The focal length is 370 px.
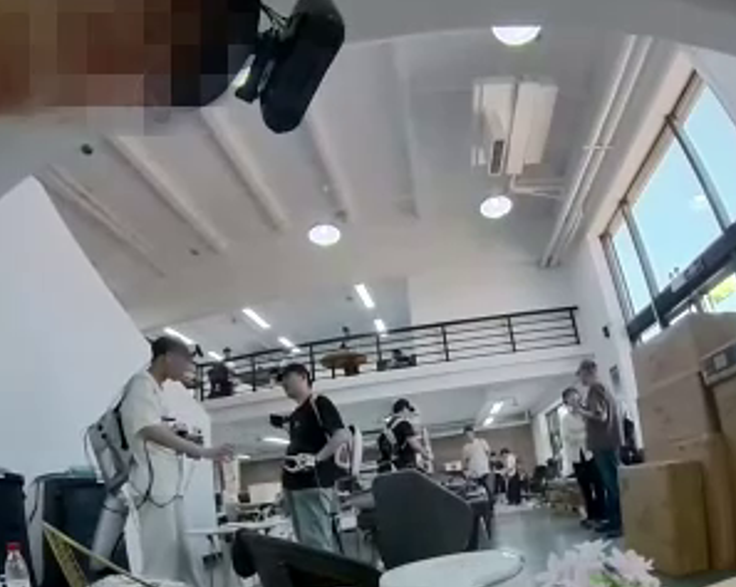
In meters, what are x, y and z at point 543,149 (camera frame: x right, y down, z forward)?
(2.501, -2.267, 5.320)

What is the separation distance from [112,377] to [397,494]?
11.771ft

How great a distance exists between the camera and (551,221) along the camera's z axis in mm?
6840

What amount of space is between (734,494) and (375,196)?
6802 millimetres

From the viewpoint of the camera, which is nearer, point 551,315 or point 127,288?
point 551,315

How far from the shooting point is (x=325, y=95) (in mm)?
5487

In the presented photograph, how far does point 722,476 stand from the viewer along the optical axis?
130.0 centimetres

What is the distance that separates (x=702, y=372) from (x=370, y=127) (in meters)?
5.556

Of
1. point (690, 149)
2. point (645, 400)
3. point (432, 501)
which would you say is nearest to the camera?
point (432, 501)

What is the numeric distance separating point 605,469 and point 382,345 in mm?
4809

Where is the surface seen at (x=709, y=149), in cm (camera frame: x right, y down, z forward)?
(336.2, -177.3, 301.0)

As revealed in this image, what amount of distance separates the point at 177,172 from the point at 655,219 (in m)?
7.232

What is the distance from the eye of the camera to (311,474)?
216.4cm

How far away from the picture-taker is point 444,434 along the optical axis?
697.2cm

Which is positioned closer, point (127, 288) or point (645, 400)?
point (645, 400)

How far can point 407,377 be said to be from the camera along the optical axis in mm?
6576

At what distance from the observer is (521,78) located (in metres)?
4.507

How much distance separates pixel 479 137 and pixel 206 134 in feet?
13.177

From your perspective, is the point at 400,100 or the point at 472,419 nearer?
the point at 400,100

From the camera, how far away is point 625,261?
5.144 meters

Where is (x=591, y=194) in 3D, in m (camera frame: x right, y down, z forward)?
(3.378, -1.736, 5.400)

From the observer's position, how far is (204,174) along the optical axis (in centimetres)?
650.2

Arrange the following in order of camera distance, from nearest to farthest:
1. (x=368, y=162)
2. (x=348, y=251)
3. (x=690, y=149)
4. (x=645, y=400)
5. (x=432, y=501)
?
(x=432, y=501)
(x=645, y=400)
(x=690, y=149)
(x=368, y=162)
(x=348, y=251)
